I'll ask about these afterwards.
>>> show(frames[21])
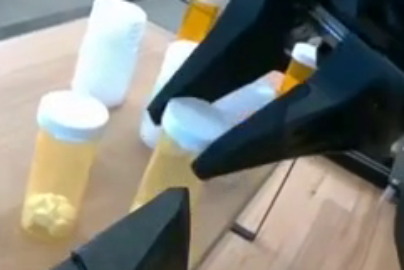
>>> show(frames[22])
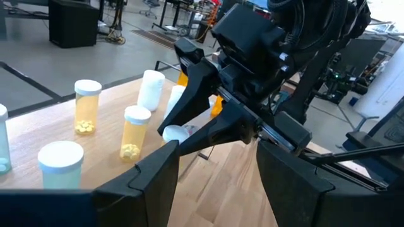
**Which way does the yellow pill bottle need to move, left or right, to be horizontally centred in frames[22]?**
right

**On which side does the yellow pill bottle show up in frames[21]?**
left

